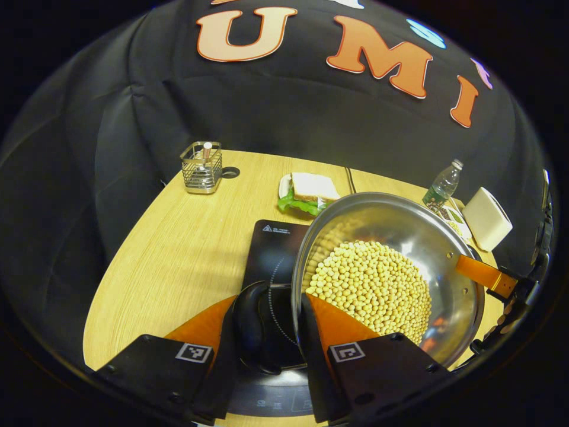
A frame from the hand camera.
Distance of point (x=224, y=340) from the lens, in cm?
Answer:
The camera is 7.1cm from point (x=224, y=340).
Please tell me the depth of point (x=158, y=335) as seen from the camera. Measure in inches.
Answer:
Depth: 6.0in.
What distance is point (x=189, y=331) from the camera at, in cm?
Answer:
The camera is 7.3cm from point (x=189, y=331).
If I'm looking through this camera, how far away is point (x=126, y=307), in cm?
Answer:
Estimated at 16.5cm.
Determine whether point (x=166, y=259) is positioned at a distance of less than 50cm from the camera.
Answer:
Yes.
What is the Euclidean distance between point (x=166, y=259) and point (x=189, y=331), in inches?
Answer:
~8.7in
